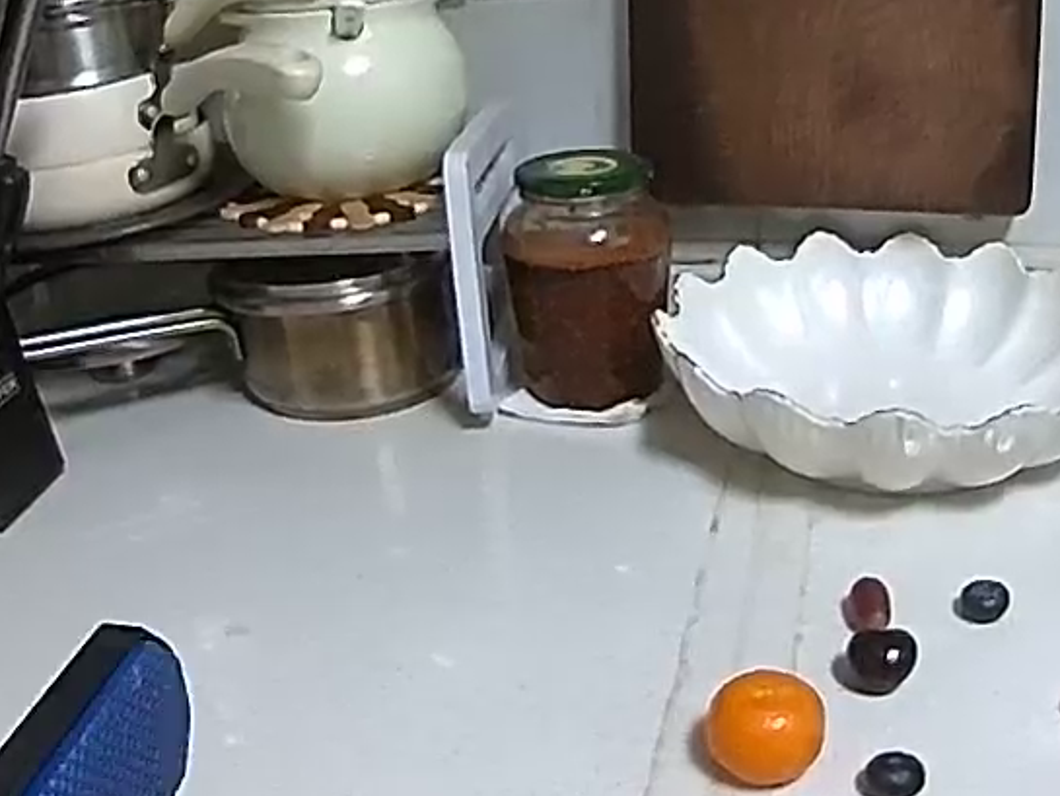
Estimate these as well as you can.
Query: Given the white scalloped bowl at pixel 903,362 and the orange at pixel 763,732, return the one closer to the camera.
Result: the orange
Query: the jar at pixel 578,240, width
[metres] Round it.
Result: 0.10 metres
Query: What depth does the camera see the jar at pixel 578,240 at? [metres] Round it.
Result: 0.69 metres
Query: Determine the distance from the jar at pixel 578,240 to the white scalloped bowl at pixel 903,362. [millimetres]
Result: 227 millimetres
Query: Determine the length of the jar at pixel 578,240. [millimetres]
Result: 155 millimetres
